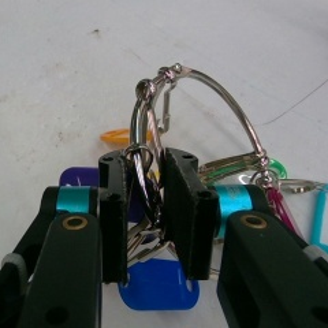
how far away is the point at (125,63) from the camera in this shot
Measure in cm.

23.4 centimeters

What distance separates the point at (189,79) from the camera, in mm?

223 millimeters

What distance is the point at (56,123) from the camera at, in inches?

8.0 inches

